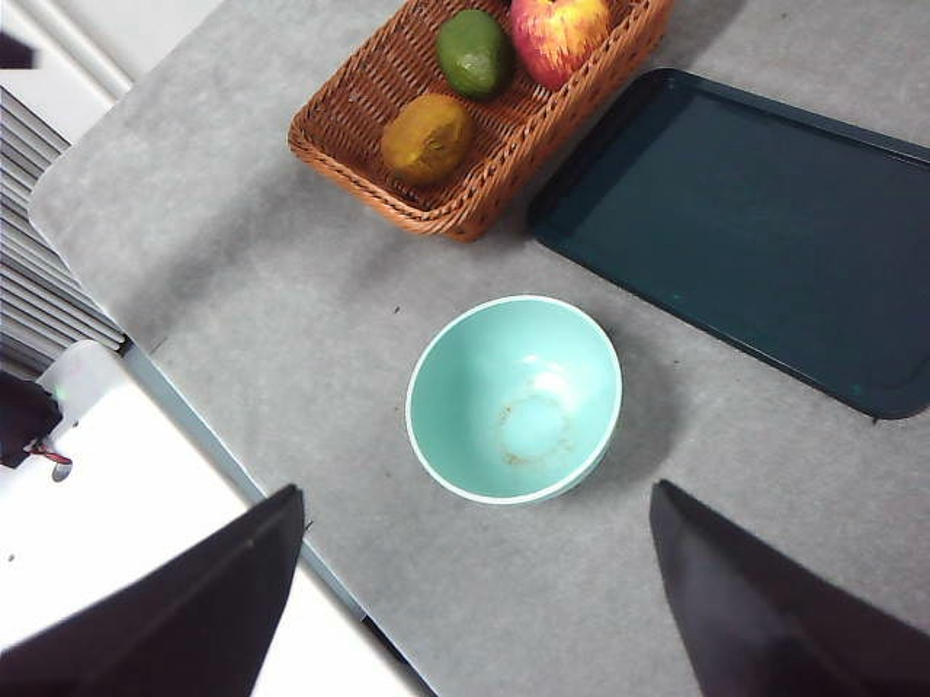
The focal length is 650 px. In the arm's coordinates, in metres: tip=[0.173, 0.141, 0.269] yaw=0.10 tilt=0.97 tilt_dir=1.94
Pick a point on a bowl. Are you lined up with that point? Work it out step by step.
Bowl: pixel (513, 400)
Where the gripper would land if lowered straight down: (653, 655)
Gap right in the image ≈ -0.065 m
Gap up in the image ≈ 0.145 m
Image right, in the arm's axes = (cos(yaw), sin(yaw)) = (cos(0.10), sin(0.10)) = (0.995, 0.100)
Image up, in the arm's axes = (-sin(yaw), cos(yaw)) = (-0.100, 0.995)
Move = gap right · image right + gap up · image up = -0.065 · (0.995, 0.100) + 0.145 · (-0.100, 0.995) = (-0.079, 0.138) m
Goal = tip + move = (0.173, 0.141) + (-0.079, 0.138) = (0.094, 0.279) m
Distance to move = √((-0.079)² + 0.138²) = 0.159 m
Lined up (within 0.02 m)? 0.159 ≥ 0.02, so no
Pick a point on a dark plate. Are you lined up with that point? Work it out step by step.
Dark plate: pixel (756, 231)
Where the gripper would land if lowered straight down: (653, 655)
Gap right in the image ≈ 0.094 m
Gap up in the image ≈ 0.231 m
Image right, in the arm's axes = (cos(yaw), sin(yaw)) = (cos(0.10), sin(0.10)) = (0.995, 0.100)
Image up, in the arm's axes = (-sin(yaw), cos(yaw)) = (-0.100, 0.995)
Move = gap right · image right + gap up · image up = 0.094 · (0.995, 0.100) + 0.231 · (-0.100, 0.995) = (0.070, 0.239) m
Goal = tip + move = (0.173, 0.141) + (0.070, 0.239) = (0.243, 0.380) m
Distance to move = √(0.070² + 0.239²) = 0.249 m
Lined up (within 0.02 m)? 0.249 ≥ 0.02, so no
